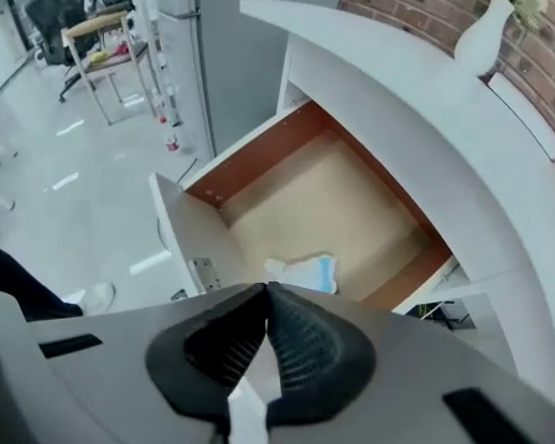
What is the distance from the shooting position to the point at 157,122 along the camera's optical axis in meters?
1.031

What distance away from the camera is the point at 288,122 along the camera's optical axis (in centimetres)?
26.8

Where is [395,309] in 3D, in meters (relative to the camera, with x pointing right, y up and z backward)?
(0.135, -0.104, -0.195)

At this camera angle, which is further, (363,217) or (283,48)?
(283,48)

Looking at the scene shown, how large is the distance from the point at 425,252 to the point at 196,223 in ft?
1.169

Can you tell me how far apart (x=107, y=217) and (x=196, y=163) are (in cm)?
57.0

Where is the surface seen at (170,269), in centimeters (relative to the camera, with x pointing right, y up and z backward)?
(-46.2, -22.2, -75.6)

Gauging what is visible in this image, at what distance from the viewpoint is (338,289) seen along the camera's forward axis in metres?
0.305

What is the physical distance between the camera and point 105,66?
1.999ft

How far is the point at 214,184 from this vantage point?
304 mm

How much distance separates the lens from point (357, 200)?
0.321 metres

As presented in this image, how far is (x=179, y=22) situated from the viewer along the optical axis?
0.276m

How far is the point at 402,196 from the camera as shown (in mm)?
297

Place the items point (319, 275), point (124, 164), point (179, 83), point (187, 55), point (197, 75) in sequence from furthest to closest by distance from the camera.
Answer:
point (124, 164)
point (179, 83)
point (197, 75)
point (187, 55)
point (319, 275)

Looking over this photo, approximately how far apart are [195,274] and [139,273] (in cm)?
78.6

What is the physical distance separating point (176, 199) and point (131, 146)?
1.117 m

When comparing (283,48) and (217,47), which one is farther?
(283,48)

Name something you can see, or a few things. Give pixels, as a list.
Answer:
- desk (399,83)
- white vase (481,39)
